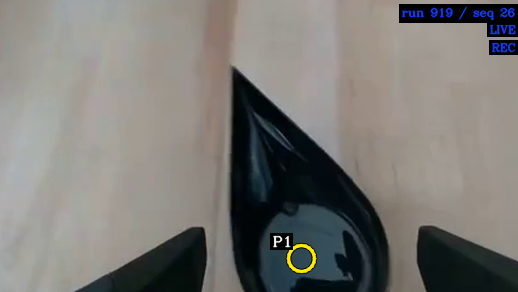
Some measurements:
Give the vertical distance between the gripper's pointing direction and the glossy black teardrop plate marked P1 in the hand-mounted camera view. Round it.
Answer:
2 centimeters down
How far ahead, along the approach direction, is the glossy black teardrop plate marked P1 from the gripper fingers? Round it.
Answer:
3 centimeters
